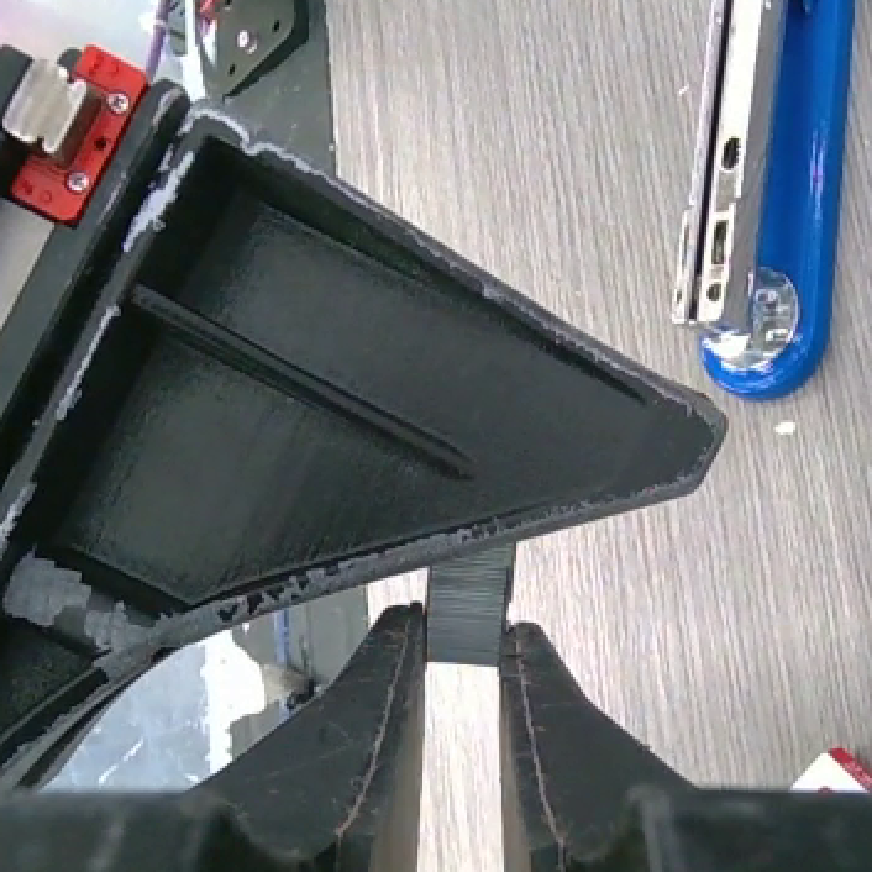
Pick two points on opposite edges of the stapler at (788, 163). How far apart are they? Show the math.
True span ≈ 3.9 cm
Edge pixels: (698, 157), (841, 168)
Span in pixels = sqrt((841 - 698)^2 + (168 - 157)^2) = 143 px
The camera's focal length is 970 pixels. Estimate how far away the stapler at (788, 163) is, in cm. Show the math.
Depth = focal length * true span / span in pixels = 970 * 3.9 / 143 = 26.5 cm
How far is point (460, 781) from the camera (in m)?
0.349
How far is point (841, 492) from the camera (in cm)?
25.6
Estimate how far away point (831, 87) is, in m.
0.257
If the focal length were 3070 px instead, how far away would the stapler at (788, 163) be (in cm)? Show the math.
Depth = focal length * true span / span in pixels = 3070 * 3.9 / 143 = 83.7 cm
